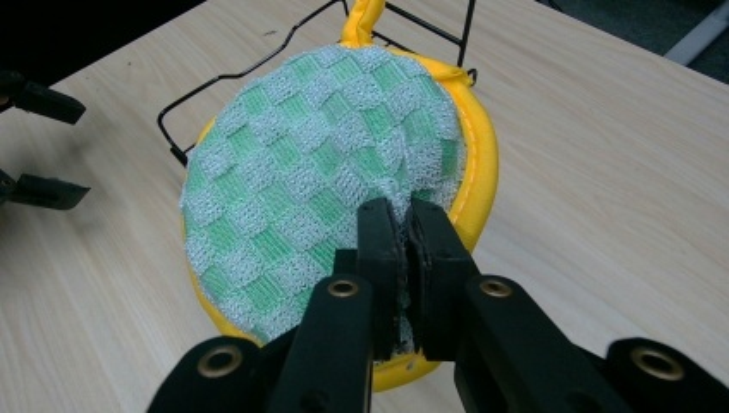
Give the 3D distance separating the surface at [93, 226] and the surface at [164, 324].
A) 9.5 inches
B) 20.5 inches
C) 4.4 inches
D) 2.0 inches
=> C
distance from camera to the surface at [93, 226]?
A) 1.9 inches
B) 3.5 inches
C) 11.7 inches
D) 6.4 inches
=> C
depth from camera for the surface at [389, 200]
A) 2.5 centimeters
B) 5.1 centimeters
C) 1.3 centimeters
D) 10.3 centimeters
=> D
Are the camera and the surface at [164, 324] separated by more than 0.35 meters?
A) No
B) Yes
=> A
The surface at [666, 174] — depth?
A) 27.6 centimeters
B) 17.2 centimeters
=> A
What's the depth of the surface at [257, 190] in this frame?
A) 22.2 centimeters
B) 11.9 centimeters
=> B
